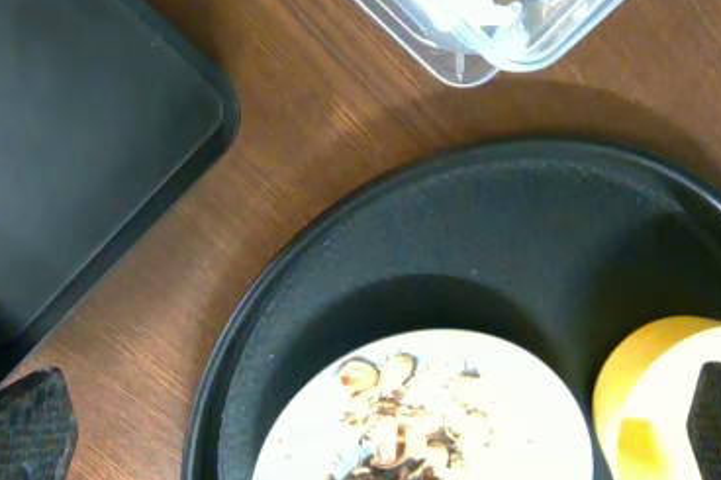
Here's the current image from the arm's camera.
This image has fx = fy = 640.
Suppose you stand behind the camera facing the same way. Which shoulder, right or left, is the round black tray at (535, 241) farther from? Left.
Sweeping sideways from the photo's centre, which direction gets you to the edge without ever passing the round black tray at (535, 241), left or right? Left.
